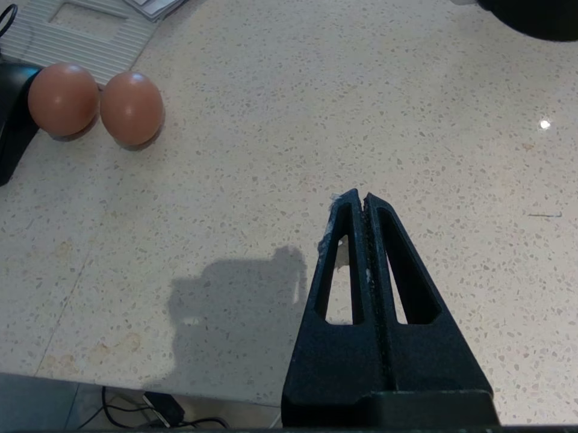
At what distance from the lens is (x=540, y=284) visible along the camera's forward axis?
262 mm

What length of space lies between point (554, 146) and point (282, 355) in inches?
10.63

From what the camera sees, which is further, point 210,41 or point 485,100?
point 210,41

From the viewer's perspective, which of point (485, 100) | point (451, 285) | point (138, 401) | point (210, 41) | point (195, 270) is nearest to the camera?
point (451, 285)

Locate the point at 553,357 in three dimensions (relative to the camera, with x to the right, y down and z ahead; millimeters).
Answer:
(177, 95, 244)

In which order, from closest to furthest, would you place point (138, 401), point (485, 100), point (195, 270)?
1. point (195, 270)
2. point (485, 100)
3. point (138, 401)

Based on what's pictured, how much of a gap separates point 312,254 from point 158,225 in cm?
11.9

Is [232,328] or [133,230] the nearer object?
[232,328]

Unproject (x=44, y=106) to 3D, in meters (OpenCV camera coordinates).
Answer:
(-0.183, -0.083, 0.313)

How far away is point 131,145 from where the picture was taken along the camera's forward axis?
1.101ft

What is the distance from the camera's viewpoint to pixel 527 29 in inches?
13.36

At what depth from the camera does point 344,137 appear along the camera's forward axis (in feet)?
1.051

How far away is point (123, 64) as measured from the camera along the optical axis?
361 millimetres

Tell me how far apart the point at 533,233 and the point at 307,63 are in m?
0.236

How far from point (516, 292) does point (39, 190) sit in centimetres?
37.1

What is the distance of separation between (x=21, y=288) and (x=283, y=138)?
0.224 metres

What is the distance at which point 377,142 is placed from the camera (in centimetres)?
31.6

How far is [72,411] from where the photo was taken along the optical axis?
106.8 cm

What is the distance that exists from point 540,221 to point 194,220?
0.862 ft

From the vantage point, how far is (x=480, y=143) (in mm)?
307

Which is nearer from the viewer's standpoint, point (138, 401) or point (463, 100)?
point (463, 100)

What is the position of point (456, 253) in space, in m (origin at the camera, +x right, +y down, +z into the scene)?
(0.123, 0.027, 0.276)

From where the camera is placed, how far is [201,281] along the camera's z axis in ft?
0.945
